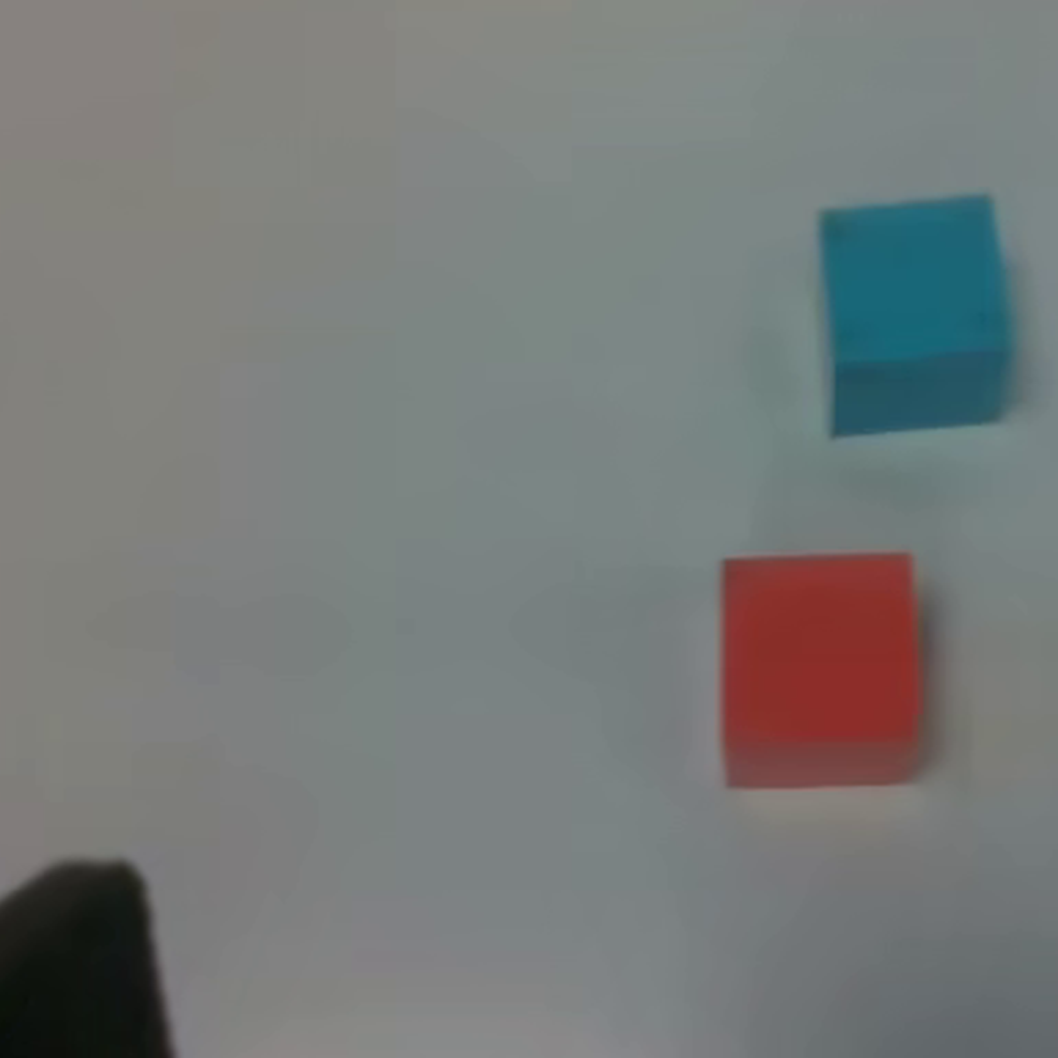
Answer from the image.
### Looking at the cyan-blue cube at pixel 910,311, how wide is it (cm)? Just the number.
4.1

